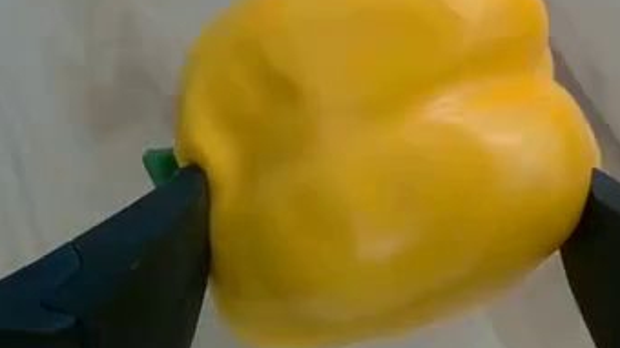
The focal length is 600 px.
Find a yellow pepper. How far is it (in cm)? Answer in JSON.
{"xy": [385, 135], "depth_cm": 8.8}
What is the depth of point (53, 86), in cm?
18.9
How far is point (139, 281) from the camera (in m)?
0.073
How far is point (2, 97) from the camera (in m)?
0.192
